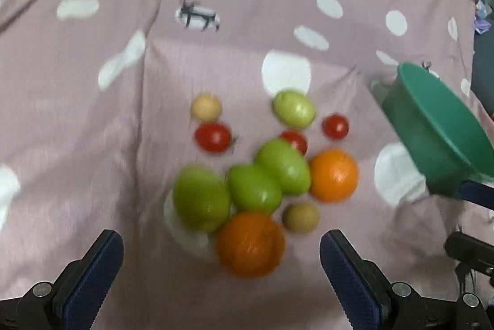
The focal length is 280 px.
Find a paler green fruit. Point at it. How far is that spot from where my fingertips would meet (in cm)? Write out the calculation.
Where the fingertips would meet: at (222, 228), depth ≈ 13.1 cm
Paler green fruit: at (201, 198), depth ≈ 16.8 cm
Ahead = object depth - fingertip depth = 16.8 - 13.1 = 3.7 cm
Right of the fingertips ≈ -1.3 cm
Down from the fingertips ≈ -0.9 cm
Straight-line distance = sqrt(ahead^2 + right^2 + down^2) = sqrt(3.7^2 + (-1.3)^2 + (-0.9)^2) = 4.0 cm
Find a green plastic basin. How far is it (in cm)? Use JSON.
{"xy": [444, 138], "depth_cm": 20.8}
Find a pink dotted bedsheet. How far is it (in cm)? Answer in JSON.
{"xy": [40, 126], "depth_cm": 20.1}
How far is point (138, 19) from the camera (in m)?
0.329
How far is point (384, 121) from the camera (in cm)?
27.6
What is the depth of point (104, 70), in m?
0.260
